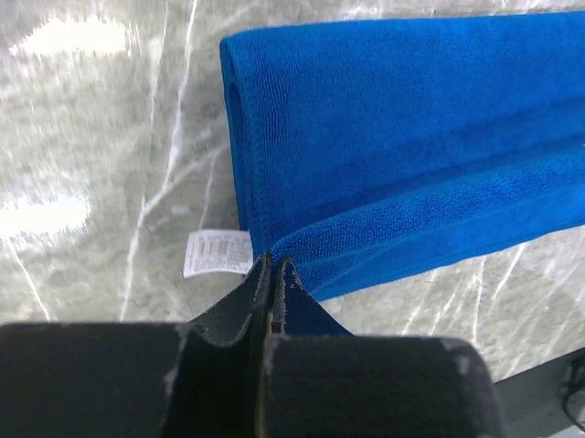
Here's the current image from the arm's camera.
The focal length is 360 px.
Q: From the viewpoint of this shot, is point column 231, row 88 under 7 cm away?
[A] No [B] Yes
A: [A] No
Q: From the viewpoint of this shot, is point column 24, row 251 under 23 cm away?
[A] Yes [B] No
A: [A] Yes
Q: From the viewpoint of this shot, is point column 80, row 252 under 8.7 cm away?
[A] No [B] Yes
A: [A] No
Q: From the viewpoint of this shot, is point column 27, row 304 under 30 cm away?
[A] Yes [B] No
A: [A] Yes
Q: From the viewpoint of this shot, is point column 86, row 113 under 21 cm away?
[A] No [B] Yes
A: [B] Yes
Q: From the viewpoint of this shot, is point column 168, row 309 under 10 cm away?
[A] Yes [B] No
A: [B] No
